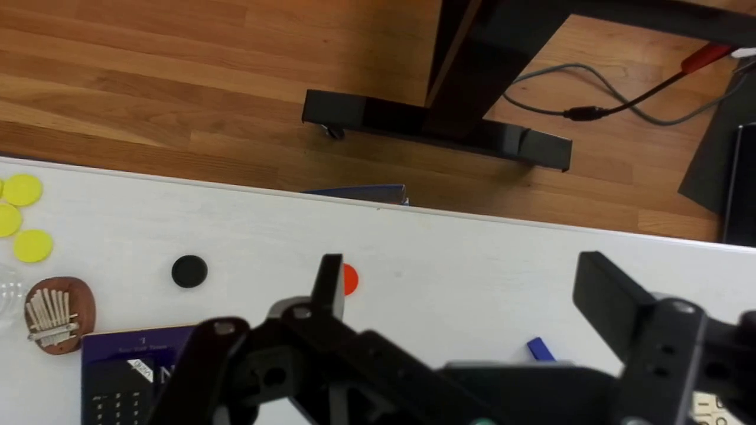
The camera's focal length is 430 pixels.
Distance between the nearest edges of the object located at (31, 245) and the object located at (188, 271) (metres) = 0.12
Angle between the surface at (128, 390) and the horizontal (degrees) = 5
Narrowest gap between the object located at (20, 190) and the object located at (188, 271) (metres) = 0.15
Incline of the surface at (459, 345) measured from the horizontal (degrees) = 0
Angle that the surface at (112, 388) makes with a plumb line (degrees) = 88
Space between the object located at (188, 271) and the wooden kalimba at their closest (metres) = 0.07
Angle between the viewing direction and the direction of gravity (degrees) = 10
